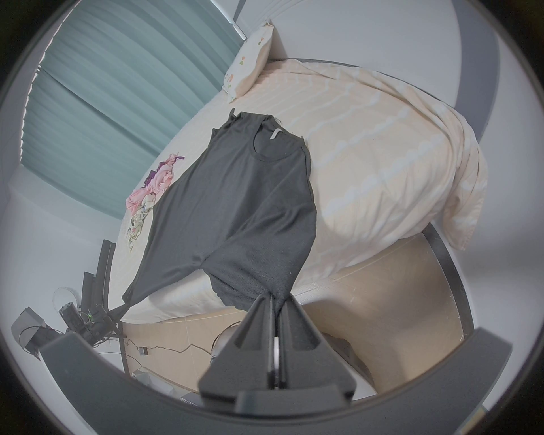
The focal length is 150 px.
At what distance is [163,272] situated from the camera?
0.29 metres

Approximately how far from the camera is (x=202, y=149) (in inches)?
20.30

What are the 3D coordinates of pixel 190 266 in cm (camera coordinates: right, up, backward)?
(-15.9, -9.5, -25.8)

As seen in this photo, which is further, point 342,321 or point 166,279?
point 342,321

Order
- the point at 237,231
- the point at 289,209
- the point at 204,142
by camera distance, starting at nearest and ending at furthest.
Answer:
the point at 289,209, the point at 237,231, the point at 204,142

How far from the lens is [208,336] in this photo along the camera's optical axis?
69.0 cm

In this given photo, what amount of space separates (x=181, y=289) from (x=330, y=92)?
60.5 centimetres

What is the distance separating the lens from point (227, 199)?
0.912 ft

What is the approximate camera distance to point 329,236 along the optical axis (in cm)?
19.2

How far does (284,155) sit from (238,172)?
0.10 m

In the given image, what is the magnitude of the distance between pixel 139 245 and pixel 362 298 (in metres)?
0.97

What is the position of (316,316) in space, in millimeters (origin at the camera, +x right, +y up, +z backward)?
(178, -387, -496)

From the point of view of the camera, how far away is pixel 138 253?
52.0cm

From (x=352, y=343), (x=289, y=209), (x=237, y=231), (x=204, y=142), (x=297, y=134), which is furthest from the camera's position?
(x=204, y=142)

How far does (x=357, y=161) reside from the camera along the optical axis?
0.19 meters

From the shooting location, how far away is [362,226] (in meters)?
0.18

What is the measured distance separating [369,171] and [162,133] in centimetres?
202.5

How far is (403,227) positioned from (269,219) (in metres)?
0.23

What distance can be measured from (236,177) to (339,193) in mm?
202

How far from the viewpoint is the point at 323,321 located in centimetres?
47.4

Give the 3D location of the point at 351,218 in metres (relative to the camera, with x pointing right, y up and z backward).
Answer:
(0.106, -0.001, -0.180)

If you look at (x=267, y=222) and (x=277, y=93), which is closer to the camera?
(x=267, y=222)
